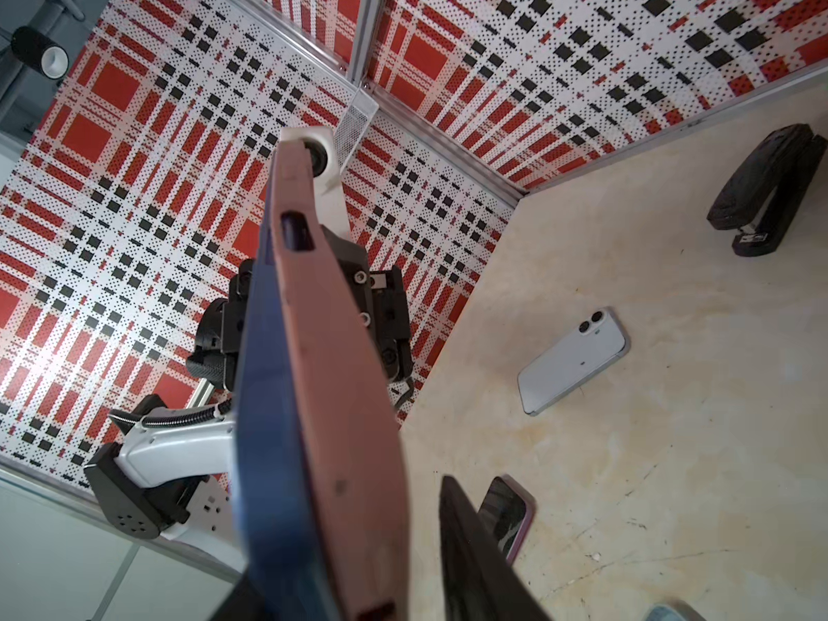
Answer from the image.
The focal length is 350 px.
A speaker who always confuses left and right asks for 'the left one' of the black stapler at x=776, y=171 and the white phone at x=597, y=343 in this picture. Which do they actually want, the white phone at x=597, y=343 or the black stapler at x=776, y=171?
=> the black stapler
Scanning the image from left to right, would you reach the white phone at x=597, y=343 after or before the gripper?
=> after
Before grasping, the arm should get the black stapler at x=776, y=171 into the image centre. Should the camera yaw left or right?
=> right
